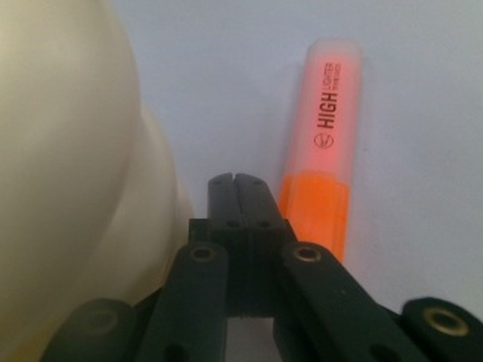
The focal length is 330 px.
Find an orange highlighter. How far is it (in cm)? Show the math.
Pixel: (314, 190)
Edges: (292, 145), (352, 151)
Apparent size = √((352 - 292)² + (151 - 145)²) = 60 px
Real size ≈ 2.2 cm
Depth = focal length · real size / apparent size = 330 · 2.2 / 60 = 12.1 cm
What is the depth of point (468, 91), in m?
0.144
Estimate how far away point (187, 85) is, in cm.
17.1
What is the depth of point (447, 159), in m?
0.129
